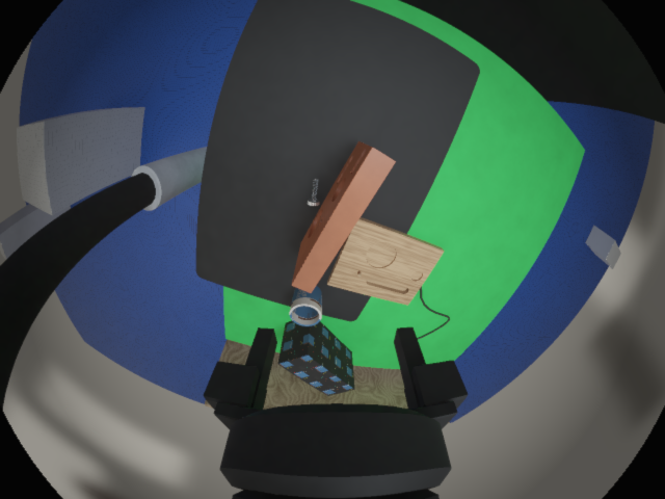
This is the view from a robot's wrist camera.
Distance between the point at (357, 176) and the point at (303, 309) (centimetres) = 30.9 centimeters
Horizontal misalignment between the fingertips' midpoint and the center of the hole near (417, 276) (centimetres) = 23.1 centimeters
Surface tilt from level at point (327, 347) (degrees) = 90°
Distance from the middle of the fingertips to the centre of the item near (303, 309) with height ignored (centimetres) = 21.9 centimeters
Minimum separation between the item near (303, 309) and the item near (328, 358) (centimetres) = 2.5 centimeters
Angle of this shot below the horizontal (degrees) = 60°
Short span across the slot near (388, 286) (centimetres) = 1.7 centimeters
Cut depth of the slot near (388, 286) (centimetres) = 1.0 centimeters
